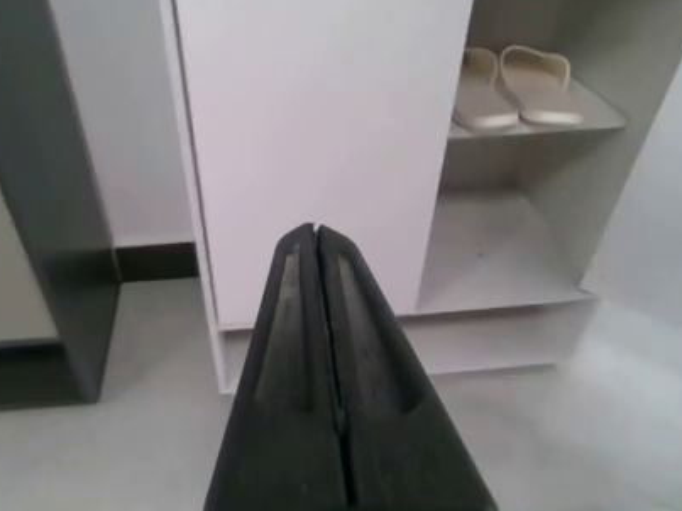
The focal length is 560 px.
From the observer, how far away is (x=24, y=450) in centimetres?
67.7

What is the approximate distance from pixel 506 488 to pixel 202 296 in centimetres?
53.6

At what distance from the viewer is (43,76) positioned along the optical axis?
24.82 inches

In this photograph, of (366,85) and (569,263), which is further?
(569,263)

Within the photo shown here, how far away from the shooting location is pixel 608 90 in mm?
690

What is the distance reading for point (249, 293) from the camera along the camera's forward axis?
25.11 inches

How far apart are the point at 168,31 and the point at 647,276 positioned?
0.60 m

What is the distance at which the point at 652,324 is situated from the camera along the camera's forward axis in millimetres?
917

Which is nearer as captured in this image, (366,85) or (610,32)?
(366,85)

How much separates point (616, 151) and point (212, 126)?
0.46 metres

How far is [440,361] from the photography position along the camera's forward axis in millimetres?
790

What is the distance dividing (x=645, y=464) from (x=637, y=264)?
26.6cm

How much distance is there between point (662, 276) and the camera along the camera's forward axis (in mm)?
687

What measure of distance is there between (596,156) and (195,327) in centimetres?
60.4

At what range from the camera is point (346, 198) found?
58.1cm

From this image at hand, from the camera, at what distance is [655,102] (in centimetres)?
60.7

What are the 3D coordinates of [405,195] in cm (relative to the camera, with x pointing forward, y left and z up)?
(59.1, -6.5, 6.2)

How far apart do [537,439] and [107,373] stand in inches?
24.16

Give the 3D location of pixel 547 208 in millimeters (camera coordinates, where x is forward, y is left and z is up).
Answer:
(839, -294, 67)

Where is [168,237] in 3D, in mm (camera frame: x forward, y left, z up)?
(904, 294, 30)
